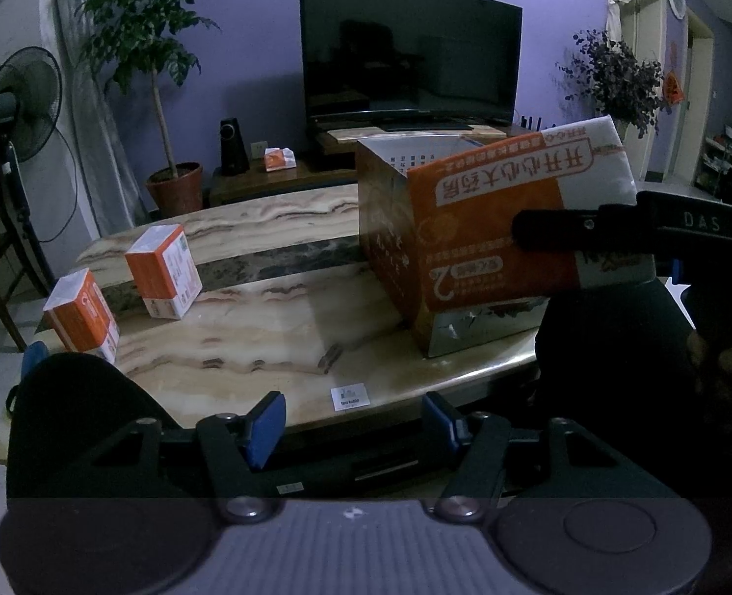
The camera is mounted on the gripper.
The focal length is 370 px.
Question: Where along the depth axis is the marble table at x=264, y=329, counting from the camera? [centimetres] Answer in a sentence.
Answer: Along the camera's viewing axis, the marble table at x=264, y=329 is 52.5 centimetres out.

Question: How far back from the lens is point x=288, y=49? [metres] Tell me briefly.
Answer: The range from the camera to point x=288, y=49 is 1.389 metres.

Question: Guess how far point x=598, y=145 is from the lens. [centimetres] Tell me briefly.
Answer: Point x=598, y=145 is at a depth of 14.1 centimetres.

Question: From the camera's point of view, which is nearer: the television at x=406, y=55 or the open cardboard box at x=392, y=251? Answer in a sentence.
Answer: Out of the television at x=406, y=55 and the open cardboard box at x=392, y=251, closest to the camera is the open cardboard box.

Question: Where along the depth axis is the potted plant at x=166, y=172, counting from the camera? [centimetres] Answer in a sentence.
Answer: In camera coordinates, the potted plant at x=166, y=172 has a depth of 135.9 centimetres.

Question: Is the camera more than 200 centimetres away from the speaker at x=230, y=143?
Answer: no

